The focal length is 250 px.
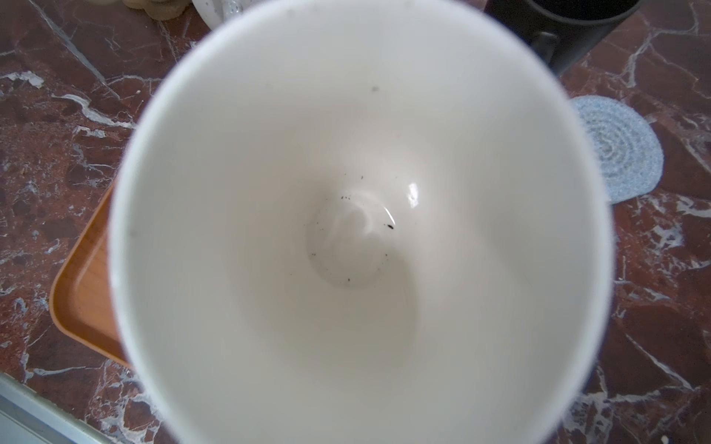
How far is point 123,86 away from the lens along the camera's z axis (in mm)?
279

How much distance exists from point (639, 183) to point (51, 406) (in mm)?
551

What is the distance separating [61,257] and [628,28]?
0.632m

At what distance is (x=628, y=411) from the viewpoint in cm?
20.0

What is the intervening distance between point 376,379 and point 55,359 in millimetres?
310

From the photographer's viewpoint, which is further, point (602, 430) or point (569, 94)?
point (569, 94)

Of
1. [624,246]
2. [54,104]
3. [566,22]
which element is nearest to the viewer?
[566,22]

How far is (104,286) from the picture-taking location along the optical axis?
227mm

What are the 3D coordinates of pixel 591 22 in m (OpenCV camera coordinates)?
(0.145, -0.111, 0.148)

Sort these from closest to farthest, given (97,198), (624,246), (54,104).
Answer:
(624,246) < (97,198) < (54,104)

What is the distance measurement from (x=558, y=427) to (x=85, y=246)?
0.429 meters

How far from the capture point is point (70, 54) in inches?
11.44

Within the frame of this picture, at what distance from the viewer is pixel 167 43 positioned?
291 mm

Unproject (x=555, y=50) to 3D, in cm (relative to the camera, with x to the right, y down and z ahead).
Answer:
(13.9, -10.7, 16.6)

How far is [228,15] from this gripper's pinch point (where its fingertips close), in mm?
272

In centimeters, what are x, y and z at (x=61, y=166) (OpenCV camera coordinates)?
(-29.4, -5.6, 25.9)

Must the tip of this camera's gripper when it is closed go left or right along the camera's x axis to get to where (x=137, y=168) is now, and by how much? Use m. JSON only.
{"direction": "left", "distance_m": 0.034}

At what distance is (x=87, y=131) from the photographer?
0.878ft

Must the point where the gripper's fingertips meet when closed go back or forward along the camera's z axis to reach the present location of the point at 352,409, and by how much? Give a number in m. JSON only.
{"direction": "back", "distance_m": 0.034}

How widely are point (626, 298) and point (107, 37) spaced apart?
59.4 cm

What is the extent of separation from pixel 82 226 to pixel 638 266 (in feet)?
1.707

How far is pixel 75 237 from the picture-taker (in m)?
0.242

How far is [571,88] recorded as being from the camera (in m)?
0.265

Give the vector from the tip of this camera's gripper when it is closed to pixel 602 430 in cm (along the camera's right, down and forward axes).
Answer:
(20.4, 10.2, 10.3)

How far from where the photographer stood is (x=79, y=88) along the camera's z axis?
0.919ft

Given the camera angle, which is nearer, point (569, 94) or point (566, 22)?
point (566, 22)

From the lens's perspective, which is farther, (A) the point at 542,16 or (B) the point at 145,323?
(A) the point at 542,16
